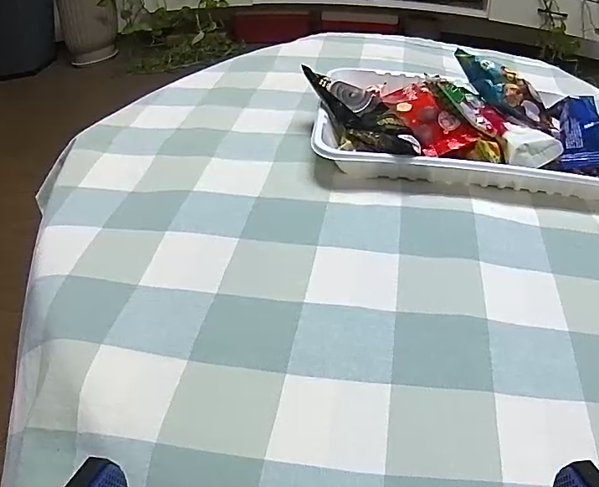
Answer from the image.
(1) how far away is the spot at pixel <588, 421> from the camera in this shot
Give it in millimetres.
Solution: Its depth is about 224 mm.
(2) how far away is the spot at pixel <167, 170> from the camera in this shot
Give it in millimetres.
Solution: The camera is 427 mm from the spot at pixel <167, 170>.
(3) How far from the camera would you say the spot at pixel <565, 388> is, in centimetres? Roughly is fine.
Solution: Estimated at 24 cm.
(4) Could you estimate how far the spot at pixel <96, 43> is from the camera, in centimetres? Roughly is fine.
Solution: 208 cm, roughly.
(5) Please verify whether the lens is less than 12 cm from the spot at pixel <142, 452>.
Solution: no
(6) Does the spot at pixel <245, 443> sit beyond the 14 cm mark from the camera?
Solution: yes
